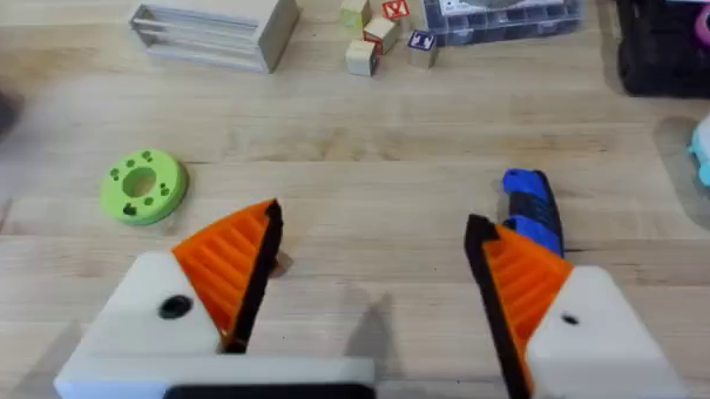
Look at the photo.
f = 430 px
I want to know how far the point at (420, 372) is from the camera.
Answer:
15.1 in
Find the distance between the point at (680, 249) and the camera.
Answer:
16.0 in
Depth estimate for the point at (433, 325), please.
Answer:
15.7 in
Based on this photo, what's the distance between the point at (697, 235) and the point at (680, 249)?
Answer:
1.0 in
Give the depth of the point at (697, 235) relative to the camera.
Answer:
16.1 in
In this picture, how far from the camera is the point at (93, 21)?
Answer:
24.5 in
